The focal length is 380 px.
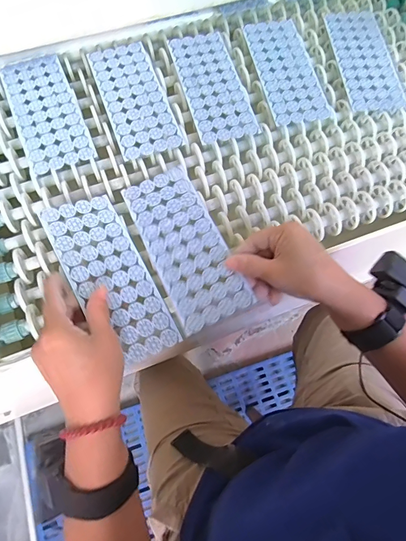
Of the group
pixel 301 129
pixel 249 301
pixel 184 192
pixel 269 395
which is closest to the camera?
pixel 249 301

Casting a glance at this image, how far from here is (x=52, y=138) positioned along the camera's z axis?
47.0 centimetres

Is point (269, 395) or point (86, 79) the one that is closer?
point (86, 79)

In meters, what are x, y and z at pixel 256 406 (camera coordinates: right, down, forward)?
(0.174, 0.438, 1.218)

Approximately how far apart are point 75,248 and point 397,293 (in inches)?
12.70

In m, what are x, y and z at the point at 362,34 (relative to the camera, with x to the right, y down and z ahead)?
(0.238, -0.353, 0.552)

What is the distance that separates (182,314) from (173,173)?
174mm

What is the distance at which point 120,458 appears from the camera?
1.045 feet

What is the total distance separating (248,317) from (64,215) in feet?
3.308

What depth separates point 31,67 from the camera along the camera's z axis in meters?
0.517

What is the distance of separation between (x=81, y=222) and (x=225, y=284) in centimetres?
17.1

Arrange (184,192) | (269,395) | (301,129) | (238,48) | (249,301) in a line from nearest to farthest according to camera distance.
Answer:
1. (249,301)
2. (184,192)
3. (301,129)
4. (238,48)
5. (269,395)

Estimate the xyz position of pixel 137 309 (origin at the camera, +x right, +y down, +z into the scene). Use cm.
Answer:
(-6.7, 4.0, 38.7)

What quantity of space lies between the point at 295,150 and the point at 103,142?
0.835ft

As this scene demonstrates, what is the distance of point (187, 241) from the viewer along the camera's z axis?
1.365ft

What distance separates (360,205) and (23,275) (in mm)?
409

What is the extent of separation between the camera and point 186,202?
1.423ft

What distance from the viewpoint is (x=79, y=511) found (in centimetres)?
30.3

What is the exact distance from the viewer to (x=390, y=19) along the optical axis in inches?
23.05

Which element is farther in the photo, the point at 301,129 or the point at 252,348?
the point at 252,348

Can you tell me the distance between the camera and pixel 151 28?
0.561m

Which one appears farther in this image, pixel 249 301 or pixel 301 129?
pixel 301 129

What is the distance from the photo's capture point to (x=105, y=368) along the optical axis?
1.047 feet
